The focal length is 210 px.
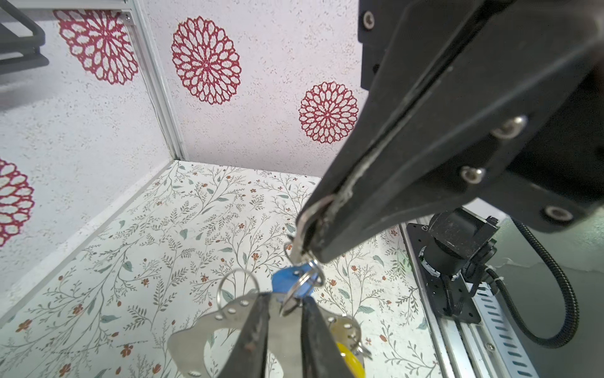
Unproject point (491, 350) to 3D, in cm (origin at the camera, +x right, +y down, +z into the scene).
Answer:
(32.1, 23.5, 32.6)

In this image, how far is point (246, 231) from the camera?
504 millimetres

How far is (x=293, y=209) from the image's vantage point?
0.559 meters

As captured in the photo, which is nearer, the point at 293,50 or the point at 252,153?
the point at 293,50

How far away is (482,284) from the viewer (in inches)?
16.03

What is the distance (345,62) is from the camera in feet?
1.753

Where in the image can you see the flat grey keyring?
[195, 334]

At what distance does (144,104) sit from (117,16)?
0.201 m

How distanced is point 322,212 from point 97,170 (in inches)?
26.35

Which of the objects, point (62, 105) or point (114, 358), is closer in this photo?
point (114, 358)

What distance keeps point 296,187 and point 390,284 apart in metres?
0.330

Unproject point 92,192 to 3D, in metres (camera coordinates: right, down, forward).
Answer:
(-0.475, 0.012, 0.524)

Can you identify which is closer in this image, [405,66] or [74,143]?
[405,66]

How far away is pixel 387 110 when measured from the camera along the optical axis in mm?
62

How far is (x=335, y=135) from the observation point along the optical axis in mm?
649

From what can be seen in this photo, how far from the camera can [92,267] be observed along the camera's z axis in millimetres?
433

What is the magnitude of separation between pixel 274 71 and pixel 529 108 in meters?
0.604

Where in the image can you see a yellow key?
(351,359)

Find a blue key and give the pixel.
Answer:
(287, 282)

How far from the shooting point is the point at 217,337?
341 millimetres
